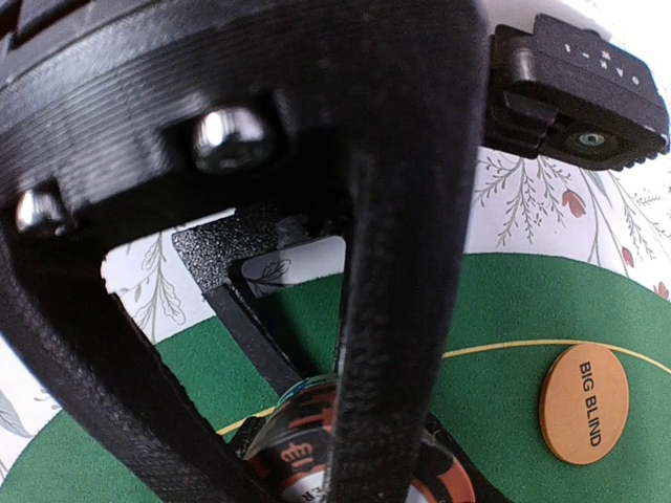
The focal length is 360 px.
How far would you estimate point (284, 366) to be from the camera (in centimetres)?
9.8

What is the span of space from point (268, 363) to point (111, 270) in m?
0.073

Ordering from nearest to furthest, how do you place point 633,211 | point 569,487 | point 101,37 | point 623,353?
1. point 101,37
2. point 569,487
3. point 623,353
4. point 633,211

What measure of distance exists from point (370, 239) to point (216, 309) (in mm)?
82

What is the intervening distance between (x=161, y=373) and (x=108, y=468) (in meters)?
0.094

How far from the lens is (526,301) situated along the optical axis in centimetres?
12.4

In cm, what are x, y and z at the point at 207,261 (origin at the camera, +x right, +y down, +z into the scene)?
(-3.8, 0.4, 10.1)

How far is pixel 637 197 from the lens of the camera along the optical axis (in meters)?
0.155

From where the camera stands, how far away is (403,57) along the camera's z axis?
0.025 metres

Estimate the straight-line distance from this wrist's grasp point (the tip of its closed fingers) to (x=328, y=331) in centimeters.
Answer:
3.3

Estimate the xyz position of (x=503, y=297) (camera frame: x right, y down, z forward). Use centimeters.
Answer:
(6.3, 1.8, 12.4)

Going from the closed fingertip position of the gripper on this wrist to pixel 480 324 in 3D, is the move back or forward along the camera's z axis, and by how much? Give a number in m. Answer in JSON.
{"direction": "forward", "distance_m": 0.026}

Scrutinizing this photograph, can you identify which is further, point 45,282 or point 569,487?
point 569,487

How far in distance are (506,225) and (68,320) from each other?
147 millimetres

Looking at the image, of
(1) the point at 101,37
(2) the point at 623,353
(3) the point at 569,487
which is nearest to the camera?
(1) the point at 101,37

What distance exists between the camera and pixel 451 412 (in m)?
0.107

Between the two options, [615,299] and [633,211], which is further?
[633,211]

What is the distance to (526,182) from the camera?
0.147 meters

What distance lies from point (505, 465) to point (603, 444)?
0.046m

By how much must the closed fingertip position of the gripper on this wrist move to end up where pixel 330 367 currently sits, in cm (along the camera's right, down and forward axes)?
(-0.3, -1.5, 1.7)

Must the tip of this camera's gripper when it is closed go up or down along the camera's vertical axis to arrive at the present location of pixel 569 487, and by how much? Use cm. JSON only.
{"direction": "down", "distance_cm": 3.9}

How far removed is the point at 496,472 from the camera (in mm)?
99

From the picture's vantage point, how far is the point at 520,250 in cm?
13.3

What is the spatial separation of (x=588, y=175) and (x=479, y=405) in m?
0.135

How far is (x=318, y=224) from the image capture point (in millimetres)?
102

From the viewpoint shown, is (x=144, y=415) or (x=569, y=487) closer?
(x=144, y=415)

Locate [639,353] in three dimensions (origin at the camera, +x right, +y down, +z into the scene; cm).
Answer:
(13.8, 4.8, 11.8)
